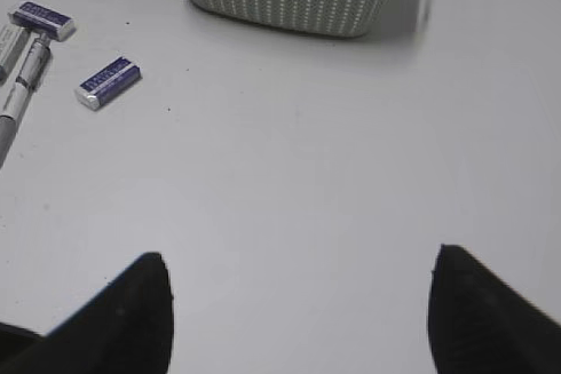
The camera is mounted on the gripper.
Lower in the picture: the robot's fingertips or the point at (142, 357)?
the point at (142, 357)

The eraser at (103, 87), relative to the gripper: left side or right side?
left

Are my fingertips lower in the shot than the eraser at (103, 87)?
yes

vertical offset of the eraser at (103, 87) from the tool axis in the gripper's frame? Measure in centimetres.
4.2 down

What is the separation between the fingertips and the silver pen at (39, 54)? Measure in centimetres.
40.0

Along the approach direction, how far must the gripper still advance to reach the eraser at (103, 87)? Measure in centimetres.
31.8

